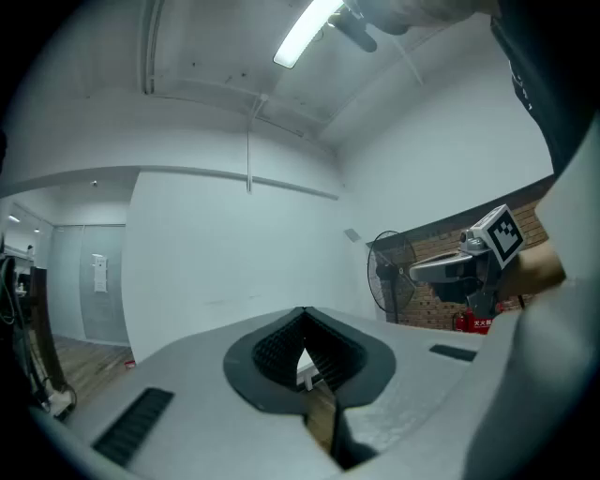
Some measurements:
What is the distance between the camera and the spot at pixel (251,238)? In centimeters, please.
Approximately 120.5 cm
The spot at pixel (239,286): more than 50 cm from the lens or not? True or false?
True
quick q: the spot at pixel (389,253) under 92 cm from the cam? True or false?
False
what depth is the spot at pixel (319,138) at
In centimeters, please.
Approximately 205.6 cm
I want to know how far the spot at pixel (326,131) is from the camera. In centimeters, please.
Approximately 195.8 cm
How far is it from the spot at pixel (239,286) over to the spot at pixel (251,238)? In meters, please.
Approximately 0.418 m
